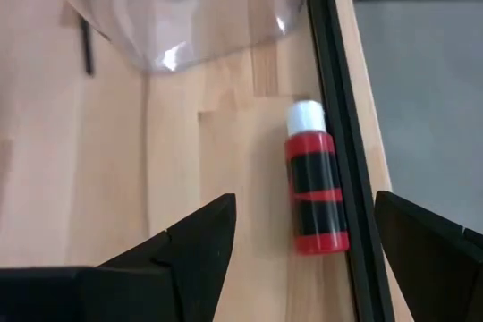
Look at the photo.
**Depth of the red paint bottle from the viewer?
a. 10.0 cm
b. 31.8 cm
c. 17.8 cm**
c

